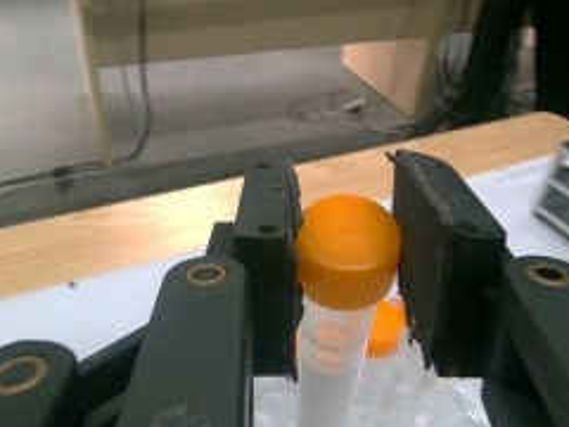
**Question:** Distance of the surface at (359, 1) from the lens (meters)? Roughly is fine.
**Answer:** It's roughly 1.56 m from the lens.

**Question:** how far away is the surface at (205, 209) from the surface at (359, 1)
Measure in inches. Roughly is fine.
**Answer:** About 52 in apart.

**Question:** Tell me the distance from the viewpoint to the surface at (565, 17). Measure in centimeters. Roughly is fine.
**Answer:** It's about 128 cm away.

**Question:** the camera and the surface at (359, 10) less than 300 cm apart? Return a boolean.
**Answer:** true

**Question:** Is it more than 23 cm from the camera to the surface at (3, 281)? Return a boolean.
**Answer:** true

